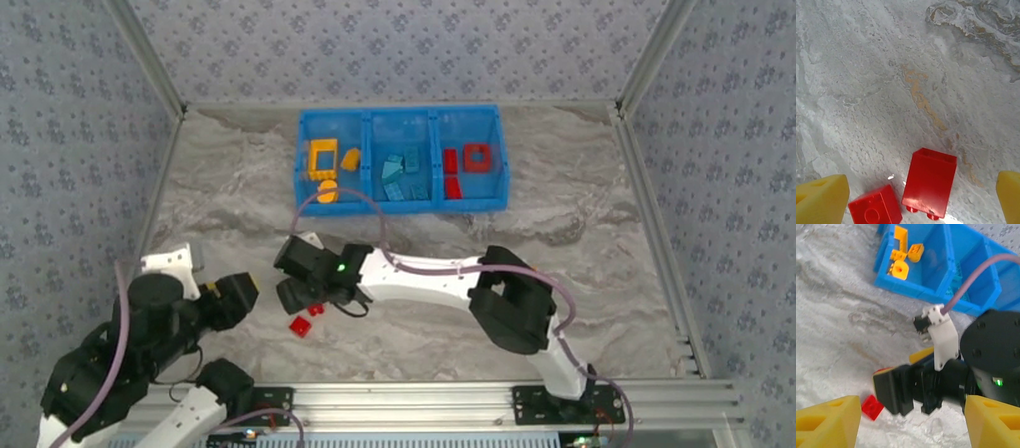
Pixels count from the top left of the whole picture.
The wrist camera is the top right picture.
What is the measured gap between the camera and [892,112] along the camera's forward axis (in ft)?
0.556

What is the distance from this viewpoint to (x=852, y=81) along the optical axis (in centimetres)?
18.4

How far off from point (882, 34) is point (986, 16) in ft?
0.315

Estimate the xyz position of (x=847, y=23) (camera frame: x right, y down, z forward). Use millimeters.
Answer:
(-62, -91, 190)

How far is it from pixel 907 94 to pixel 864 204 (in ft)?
0.324

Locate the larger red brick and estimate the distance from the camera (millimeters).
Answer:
(929, 183), 125 millimeters

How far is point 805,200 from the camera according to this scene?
0.223ft

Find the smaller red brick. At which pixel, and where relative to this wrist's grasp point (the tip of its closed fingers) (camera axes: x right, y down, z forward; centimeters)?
(874, 207), offset (-3.4, 4.0, 5.2)

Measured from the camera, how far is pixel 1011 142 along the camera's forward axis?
0.140 m

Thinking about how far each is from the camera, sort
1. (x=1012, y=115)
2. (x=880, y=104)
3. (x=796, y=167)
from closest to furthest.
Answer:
1. (x=1012, y=115)
2. (x=880, y=104)
3. (x=796, y=167)

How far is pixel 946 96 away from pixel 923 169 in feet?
0.214

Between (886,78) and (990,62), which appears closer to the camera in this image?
(990,62)

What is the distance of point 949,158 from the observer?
0.145 meters

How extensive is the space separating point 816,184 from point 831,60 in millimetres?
145

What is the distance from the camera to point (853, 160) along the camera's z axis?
0.581 ft

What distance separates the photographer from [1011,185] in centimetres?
7.7

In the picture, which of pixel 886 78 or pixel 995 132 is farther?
pixel 886 78

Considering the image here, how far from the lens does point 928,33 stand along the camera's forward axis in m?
0.165

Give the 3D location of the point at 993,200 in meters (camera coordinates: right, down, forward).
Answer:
(0.069, 0.071, 0.140)
